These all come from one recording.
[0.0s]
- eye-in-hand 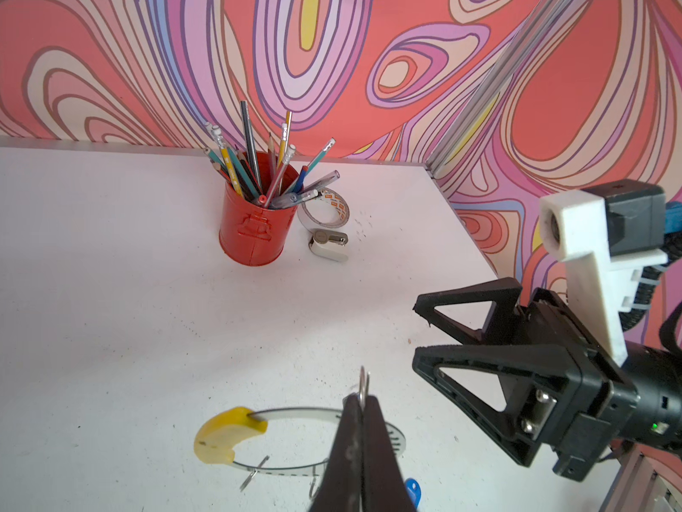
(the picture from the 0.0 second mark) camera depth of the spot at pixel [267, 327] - 38.1 cm
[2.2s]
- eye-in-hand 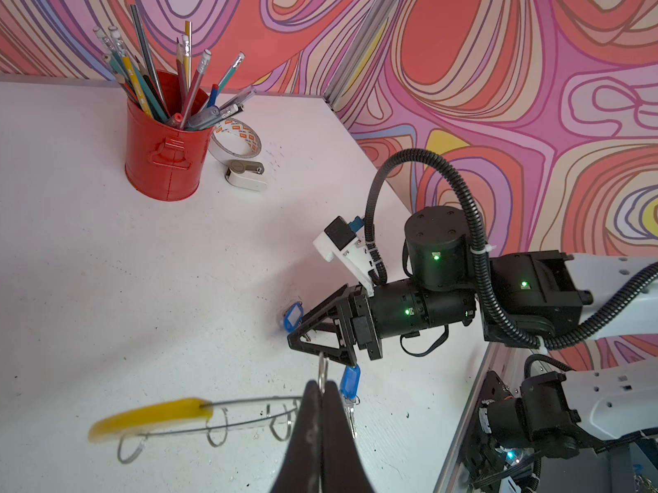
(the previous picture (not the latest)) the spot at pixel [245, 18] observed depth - 40.5 cm
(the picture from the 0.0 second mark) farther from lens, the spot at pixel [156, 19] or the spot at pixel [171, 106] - the spot at pixel [171, 106]
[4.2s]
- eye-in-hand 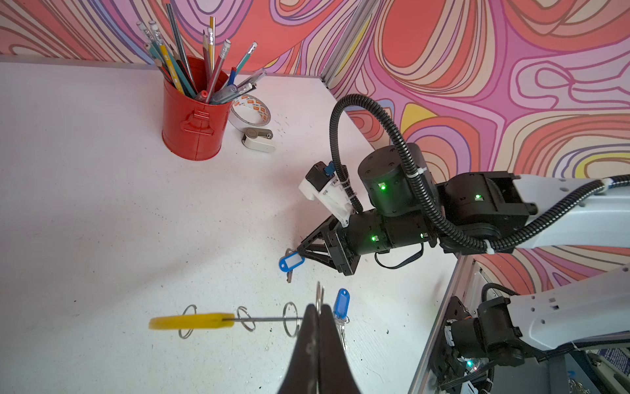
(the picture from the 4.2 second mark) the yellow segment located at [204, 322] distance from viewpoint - 27.2 cm
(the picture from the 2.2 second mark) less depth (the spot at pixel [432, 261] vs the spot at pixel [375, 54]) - the spot at pixel [432, 261]
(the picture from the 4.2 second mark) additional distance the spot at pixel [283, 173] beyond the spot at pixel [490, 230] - 23.9 cm
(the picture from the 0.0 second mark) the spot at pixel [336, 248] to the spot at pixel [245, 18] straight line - 33.0 cm
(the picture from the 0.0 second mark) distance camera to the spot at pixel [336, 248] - 46.6 cm
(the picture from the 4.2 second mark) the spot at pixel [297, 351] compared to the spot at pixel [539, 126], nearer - the spot at pixel [297, 351]
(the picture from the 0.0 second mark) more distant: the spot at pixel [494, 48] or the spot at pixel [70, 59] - the spot at pixel [494, 48]
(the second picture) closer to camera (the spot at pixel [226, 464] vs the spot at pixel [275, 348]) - the spot at pixel [226, 464]
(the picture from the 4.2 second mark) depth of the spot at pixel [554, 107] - 48.8 cm
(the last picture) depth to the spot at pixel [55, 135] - 29.1 cm
